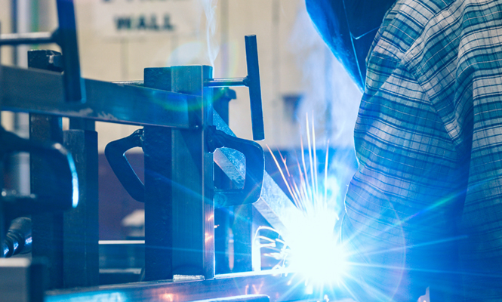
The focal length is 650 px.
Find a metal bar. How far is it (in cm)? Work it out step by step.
Location: (206, 82)
Edge pixels: (114, 82), (248, 82)
Apparent span = 248 - 114 = 134 px
Real span ≈ 20.2 cm
Depth = focal length · real span / apparent span = 650 · 20.2 / 134 = 98.0 cm
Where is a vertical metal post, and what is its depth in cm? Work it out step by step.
Location: (37, 184)
Edge pixels: (37, 50), (50, 288)
Apparent span = √((50 - 37)² + (288 - 50)²) = 238 px
Real span ≈ 33.2 cm
Depth = focal length · real span / apparent span = 650 · 33.2 / 238 = 90.7 cm
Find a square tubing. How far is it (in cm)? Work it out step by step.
Location: (180, 182)
Edge pixels: (177, 274), (183, 67)
Apparent span = √((183 - 177)² + (274 - 67)²) = 207 px
Real span ≈ 31.5 cm
Depth = focal length · real span / apparent span = 650 · 31.5 / 207 = 98.9 cm
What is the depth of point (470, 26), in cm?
91.3
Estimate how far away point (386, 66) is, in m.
0.955
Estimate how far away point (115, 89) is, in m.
0.845
